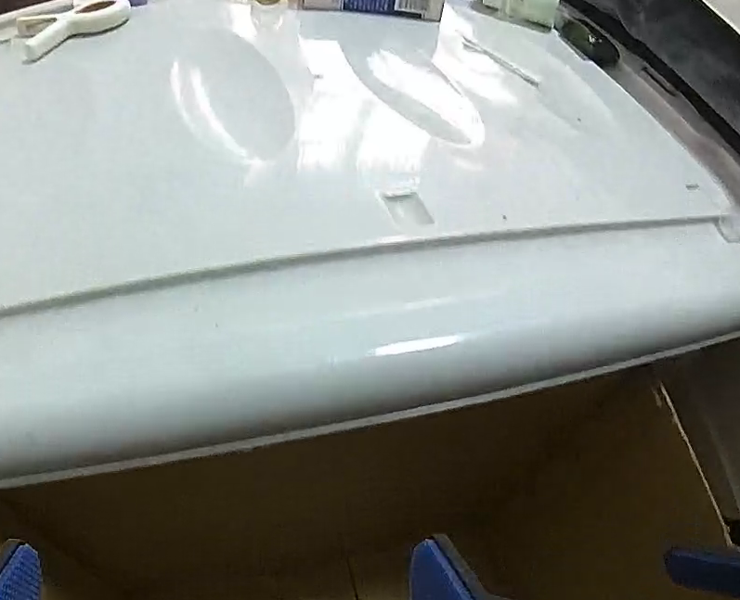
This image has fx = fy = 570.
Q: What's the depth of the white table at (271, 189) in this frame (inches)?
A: 10.6 in
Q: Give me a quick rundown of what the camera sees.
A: A glossy moulded plastic surface with a rounded front edge fills most of the view, with a few items cut off along the top, including something with a looped handle on the left. Below the edge is a brown area, and parts of the gripper show at the bottom.
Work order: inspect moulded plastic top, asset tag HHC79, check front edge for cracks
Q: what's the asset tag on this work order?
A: The asset tag is HHC79.
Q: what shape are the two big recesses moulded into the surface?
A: They are elongated ovals.
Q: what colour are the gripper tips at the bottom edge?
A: Blue.
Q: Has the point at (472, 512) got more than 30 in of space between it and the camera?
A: no
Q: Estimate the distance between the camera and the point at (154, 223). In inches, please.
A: 9.7 in
